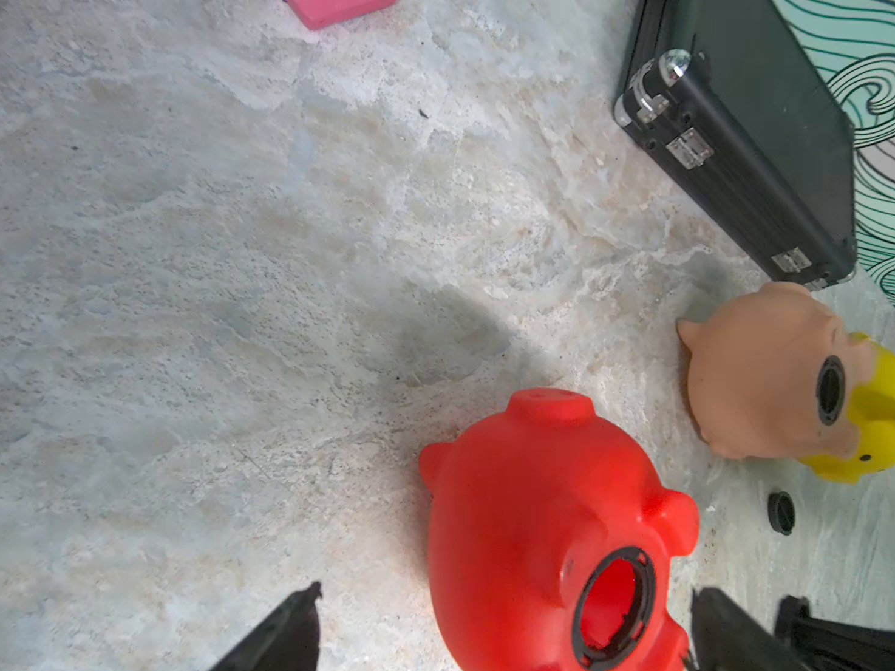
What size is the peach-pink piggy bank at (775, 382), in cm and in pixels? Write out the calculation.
True size ≈ 11.7 cm
Edges: (775, 282), (776, 457)
Size in pixels = sqrt((776 - 775)^2 + (457 - 282)^2) = 175 px
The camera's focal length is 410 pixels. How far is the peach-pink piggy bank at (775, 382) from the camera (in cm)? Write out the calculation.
Distance = focal length * true size / size in pixels = 410 * 11.7 / 175 = 27.4 cm
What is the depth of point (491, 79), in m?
0.283
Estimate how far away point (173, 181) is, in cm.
18.3
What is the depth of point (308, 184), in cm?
21.2
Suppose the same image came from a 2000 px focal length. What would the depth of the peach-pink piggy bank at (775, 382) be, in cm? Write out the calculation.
Distance = focal length * true size / size in pixels = 2000 * 11.7 / 175 = 133.7 cm
